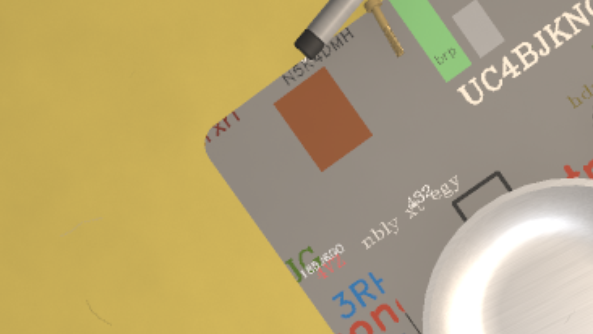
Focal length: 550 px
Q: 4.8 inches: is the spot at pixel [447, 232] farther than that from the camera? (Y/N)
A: Y.
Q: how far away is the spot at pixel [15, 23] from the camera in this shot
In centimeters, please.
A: 28.1 centimeters.
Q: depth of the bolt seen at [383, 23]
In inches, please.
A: 9.6 inches.
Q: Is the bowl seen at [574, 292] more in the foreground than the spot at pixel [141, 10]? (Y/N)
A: Y.
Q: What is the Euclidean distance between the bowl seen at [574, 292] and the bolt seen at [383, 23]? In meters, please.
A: 0.146 meters.
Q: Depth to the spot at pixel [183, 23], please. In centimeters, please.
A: 26.7 centimeters.
